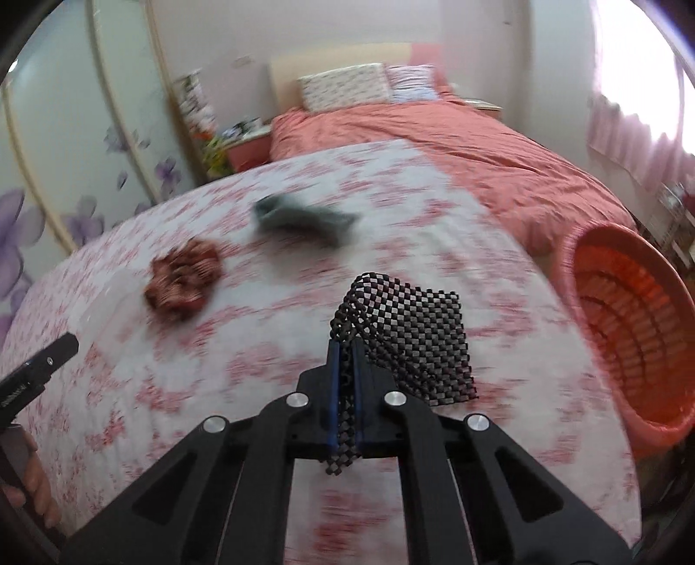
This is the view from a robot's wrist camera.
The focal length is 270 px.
Relative to the camera, the point at (405, 109) is deeper than the point at (522, 347) by 1408 mm.
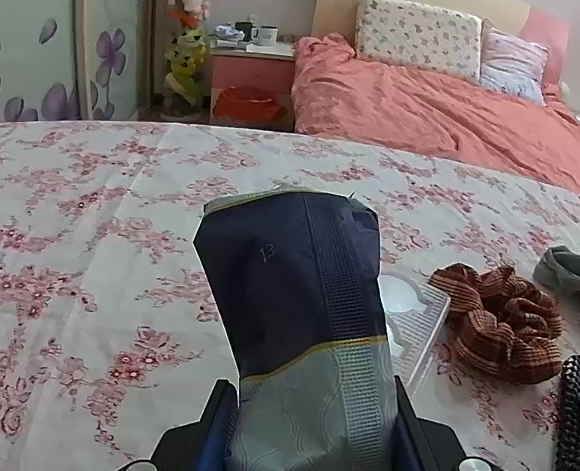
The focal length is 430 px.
Relative to the camera, the point at (77, 206) is deeper than the point at (160, 312) by 72 mm.
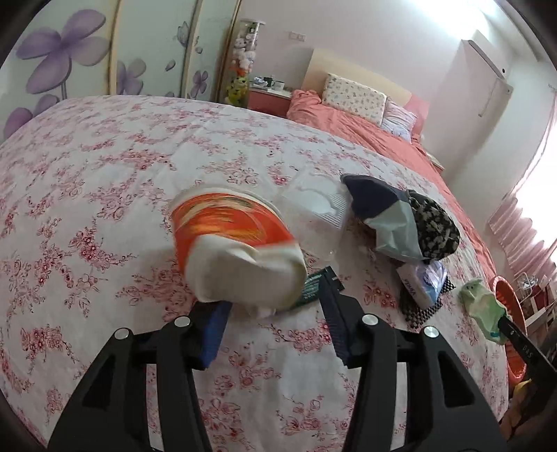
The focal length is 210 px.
Relative to the camera, the point at (423, 249) is deeper than the point at (258, 229) by 66 mm.
